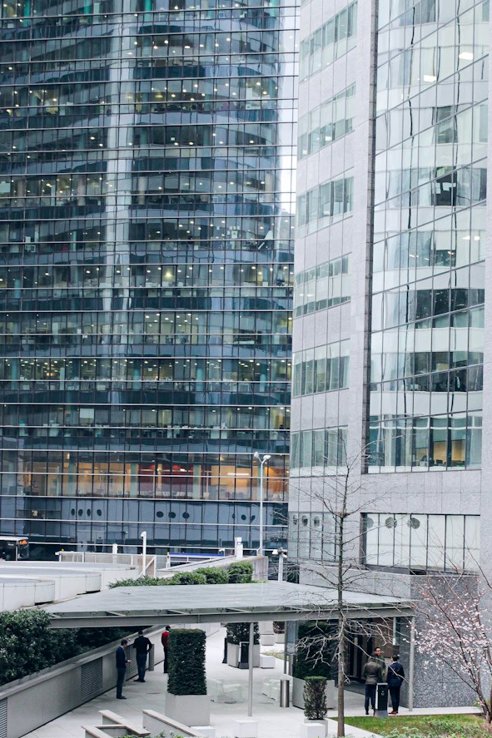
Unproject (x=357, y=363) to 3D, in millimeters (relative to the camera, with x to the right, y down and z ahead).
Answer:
(4719, -236, 51008)

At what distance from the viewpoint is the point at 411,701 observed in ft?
124

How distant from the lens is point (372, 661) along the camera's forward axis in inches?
1450

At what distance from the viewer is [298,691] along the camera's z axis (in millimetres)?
36850

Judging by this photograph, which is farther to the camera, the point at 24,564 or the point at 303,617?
the point at 24,564

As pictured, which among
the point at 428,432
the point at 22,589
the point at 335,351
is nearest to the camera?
the point at 22,589

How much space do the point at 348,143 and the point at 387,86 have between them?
3850 millimetres

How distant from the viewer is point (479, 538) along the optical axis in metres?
42.2

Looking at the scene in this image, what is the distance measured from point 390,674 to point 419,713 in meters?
2.34

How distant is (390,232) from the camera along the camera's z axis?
48574 mm

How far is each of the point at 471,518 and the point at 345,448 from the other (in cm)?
1002

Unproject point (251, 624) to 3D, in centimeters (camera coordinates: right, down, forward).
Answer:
(15, 701, 3266)

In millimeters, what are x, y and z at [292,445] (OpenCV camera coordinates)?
(2274, 3732, 58590)

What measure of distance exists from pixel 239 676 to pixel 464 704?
942cm

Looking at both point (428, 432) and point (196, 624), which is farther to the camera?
point (428, 432)

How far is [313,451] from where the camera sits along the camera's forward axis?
5553cm

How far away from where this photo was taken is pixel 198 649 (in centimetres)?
3192

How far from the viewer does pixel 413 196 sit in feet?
155

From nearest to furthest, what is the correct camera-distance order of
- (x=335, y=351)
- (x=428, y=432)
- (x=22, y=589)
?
1. (x=22, y=589)
2. (x=428, y=432)
3. (x=335, y=351)

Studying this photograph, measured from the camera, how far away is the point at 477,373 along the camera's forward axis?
42918 mm

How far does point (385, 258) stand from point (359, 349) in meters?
4.24

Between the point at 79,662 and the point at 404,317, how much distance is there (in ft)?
64.6
